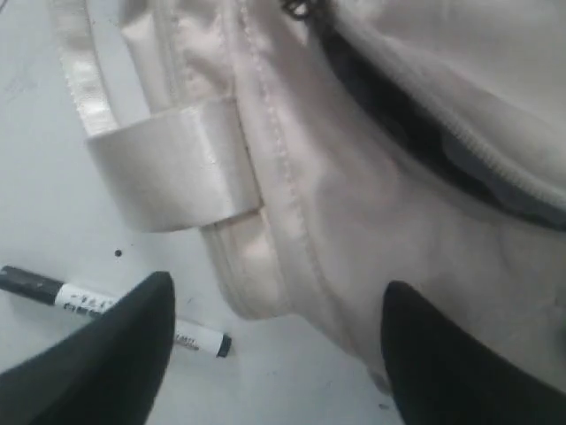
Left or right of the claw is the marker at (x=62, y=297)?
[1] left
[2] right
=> 1
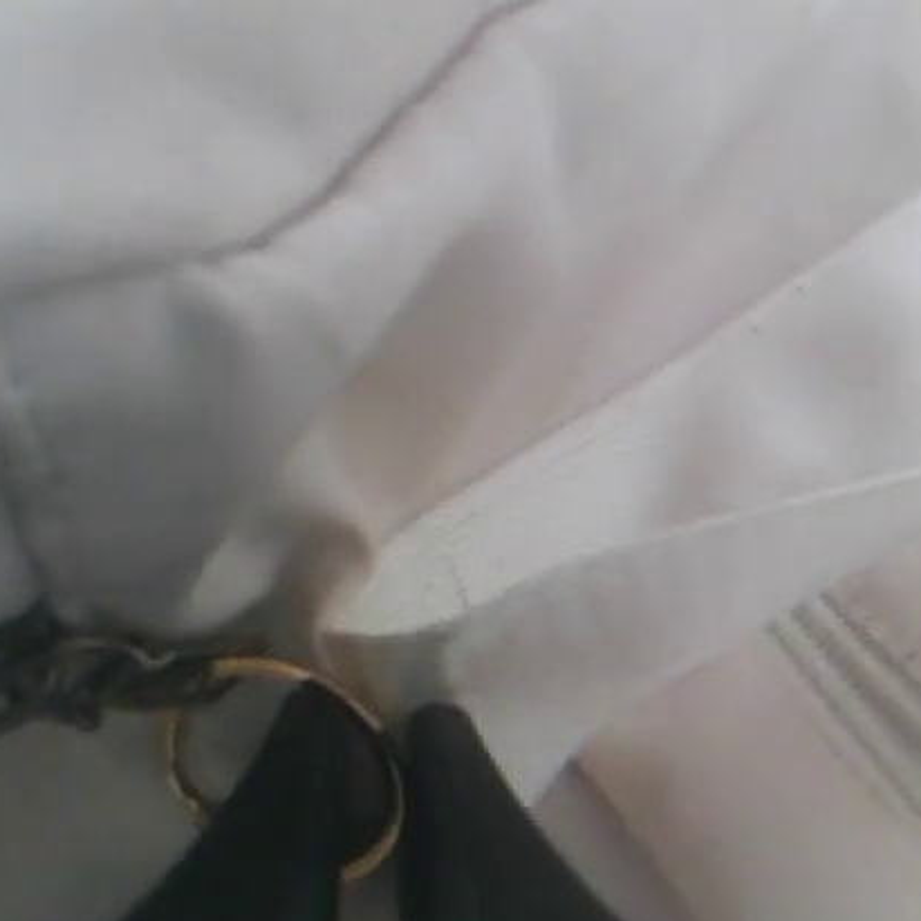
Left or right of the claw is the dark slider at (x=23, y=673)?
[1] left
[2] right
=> 1
